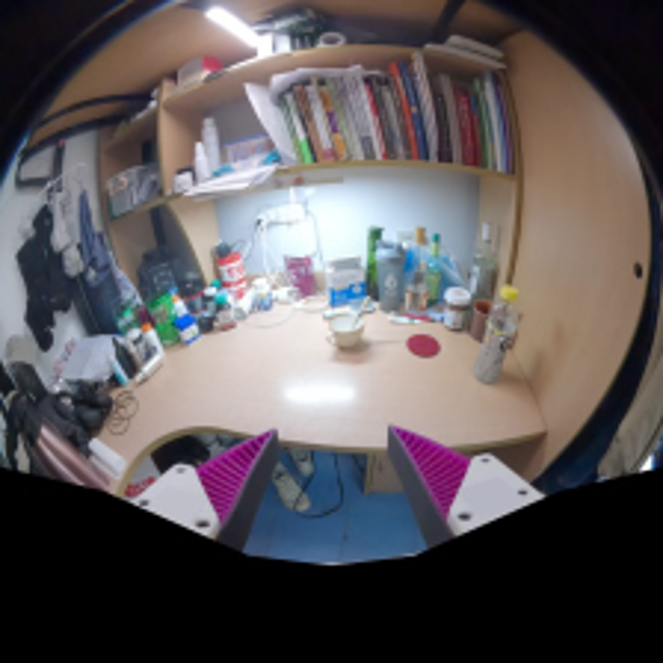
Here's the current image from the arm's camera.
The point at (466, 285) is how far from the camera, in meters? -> About 0.787 meters
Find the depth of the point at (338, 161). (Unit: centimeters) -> About 54.8 centimeters
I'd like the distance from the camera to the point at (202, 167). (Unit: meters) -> About 0.567 meters
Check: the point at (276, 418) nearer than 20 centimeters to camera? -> No
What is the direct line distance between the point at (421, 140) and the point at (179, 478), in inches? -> About 28.2 inches
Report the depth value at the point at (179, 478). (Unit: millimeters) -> About 79 millimeters
